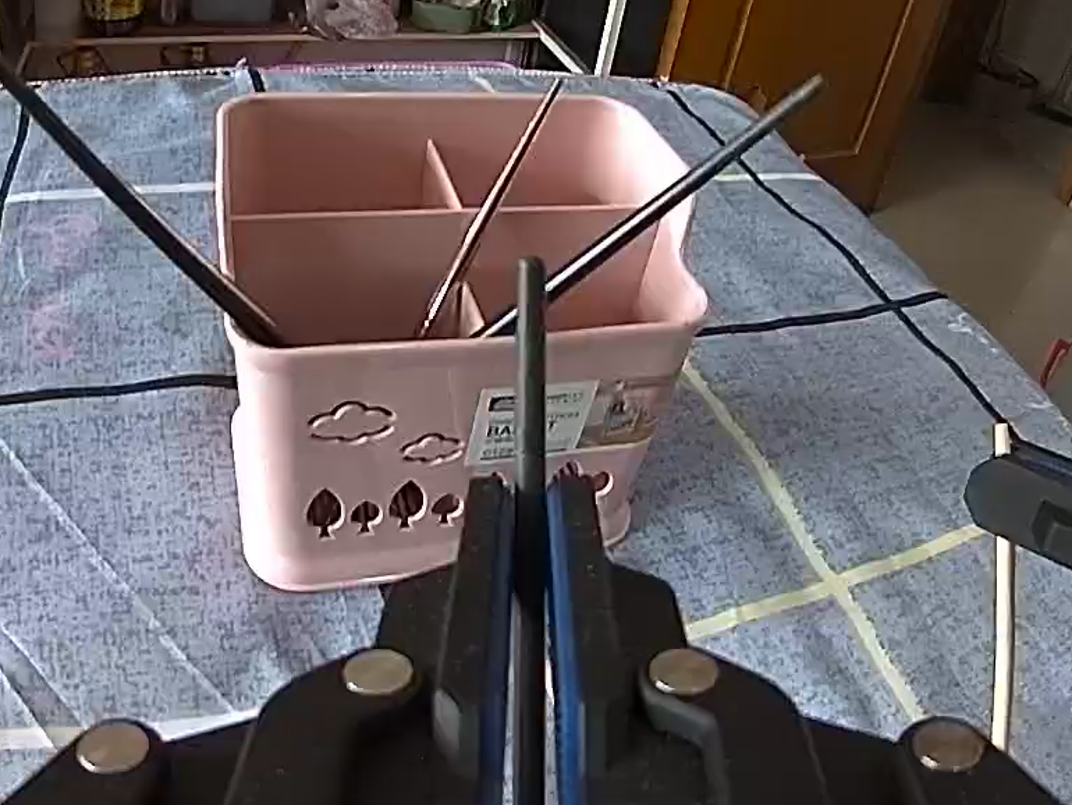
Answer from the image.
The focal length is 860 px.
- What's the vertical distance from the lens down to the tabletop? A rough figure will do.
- The camera is at 26 cm.
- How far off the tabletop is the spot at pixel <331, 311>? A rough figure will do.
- It's 9 cm up.
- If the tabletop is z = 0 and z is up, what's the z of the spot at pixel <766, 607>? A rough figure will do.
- It's 0 cm up.
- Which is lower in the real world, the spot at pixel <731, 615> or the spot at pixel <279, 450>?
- It's the spot at pixel <731, 615>.
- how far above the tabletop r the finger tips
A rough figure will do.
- The drop is 15 cm.
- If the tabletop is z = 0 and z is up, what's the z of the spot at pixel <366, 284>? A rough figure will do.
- It's 9 cm up.
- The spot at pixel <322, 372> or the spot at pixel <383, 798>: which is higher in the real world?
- The spot at pixel <383, 798> is higher.
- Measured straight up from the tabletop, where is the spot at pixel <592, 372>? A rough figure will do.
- Its height is 9 cm.
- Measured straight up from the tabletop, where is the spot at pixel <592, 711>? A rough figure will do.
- It's 18 cm up.
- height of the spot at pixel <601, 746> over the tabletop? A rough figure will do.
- Its height is 18 cm.
